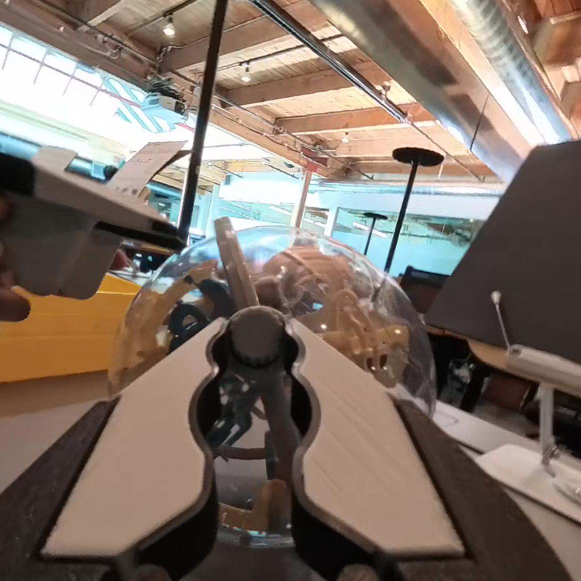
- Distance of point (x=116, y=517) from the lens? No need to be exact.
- about 6 cm
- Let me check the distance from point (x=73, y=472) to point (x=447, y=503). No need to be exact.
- about 7 cm
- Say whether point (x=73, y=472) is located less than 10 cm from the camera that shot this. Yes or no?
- yes
